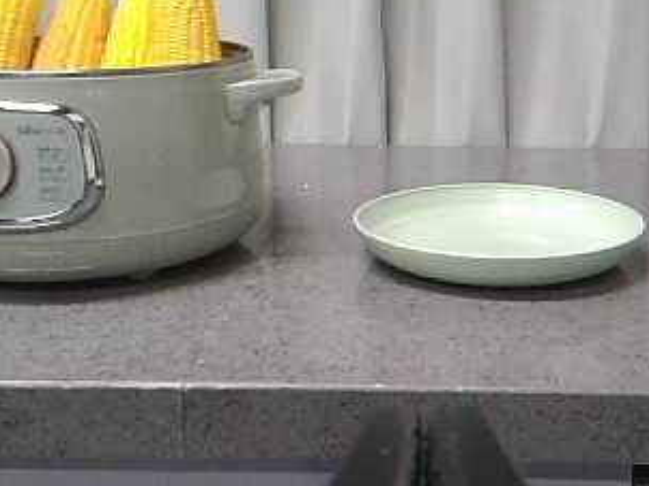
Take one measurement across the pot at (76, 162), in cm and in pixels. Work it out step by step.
True size ≈ 12.1 cm
Edge pixels: (76, 72), (76, 278)
Size in the image = 278 - 72 = 206 px
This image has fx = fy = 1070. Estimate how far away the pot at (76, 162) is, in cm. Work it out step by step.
Depth = focal length × true size / size in the image = 1070 × 12.1 / 206 = 62.8 cm
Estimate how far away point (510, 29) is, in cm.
110.9
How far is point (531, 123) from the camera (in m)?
1.135
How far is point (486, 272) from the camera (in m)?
0.636
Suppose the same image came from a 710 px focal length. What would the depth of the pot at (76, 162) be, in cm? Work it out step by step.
Depth = focal length × true size / size in the image = 710 × 12.1 / 206 = 41.7 cm
